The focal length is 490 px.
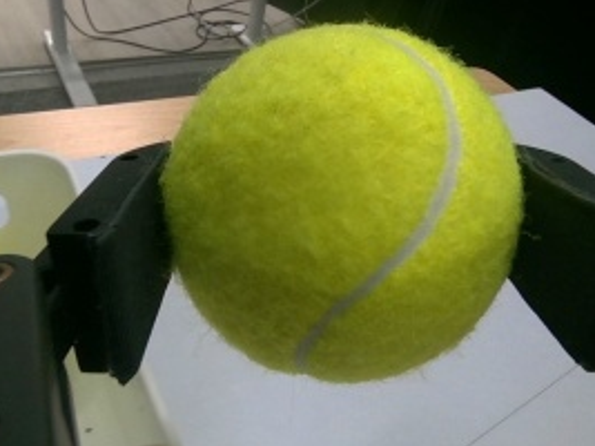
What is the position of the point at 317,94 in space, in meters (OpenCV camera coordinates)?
(0.003, -0.021, 0.078)

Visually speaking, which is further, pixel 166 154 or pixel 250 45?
pixel 250 45

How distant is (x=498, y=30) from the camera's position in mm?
1417

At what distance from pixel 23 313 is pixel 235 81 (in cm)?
5.0

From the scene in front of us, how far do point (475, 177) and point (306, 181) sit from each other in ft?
0.092

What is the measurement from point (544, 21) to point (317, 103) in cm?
147.6

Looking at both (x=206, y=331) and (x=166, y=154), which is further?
(x=206, y=331)

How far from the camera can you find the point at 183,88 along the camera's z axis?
72.46 inches

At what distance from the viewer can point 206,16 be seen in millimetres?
2352

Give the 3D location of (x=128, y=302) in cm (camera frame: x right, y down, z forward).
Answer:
(-2.8, 1.3, 8.1)

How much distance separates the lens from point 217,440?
23.6 cm

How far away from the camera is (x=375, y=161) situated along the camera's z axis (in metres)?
0.075

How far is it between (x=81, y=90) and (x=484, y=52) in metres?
1.288

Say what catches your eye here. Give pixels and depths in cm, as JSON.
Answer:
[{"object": "ball", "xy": [339, 201], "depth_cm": 7.5}]

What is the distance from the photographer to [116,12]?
2165 millimetres

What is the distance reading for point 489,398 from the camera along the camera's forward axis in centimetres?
29.0

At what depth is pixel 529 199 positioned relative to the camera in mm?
95

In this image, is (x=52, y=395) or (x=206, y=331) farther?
(x=206, y=331)
